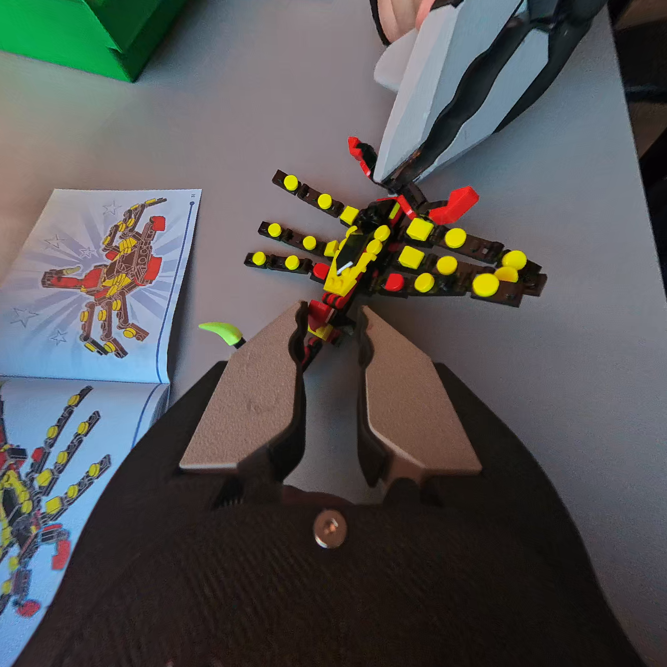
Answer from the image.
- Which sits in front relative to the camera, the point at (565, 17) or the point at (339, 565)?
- The point at (339, 565) is the nearer one.
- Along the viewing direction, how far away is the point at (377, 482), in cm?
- 14.2 centimeters, roughly.
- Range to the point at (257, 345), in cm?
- Close to 10.1 centimeters.
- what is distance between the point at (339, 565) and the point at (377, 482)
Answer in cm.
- About 10.6 centimeters.
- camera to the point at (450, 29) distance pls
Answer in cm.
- Its depth is about 11.2 centimeters.
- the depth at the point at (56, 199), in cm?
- The point at (56, 199) sits about 19.1 centimeters away.
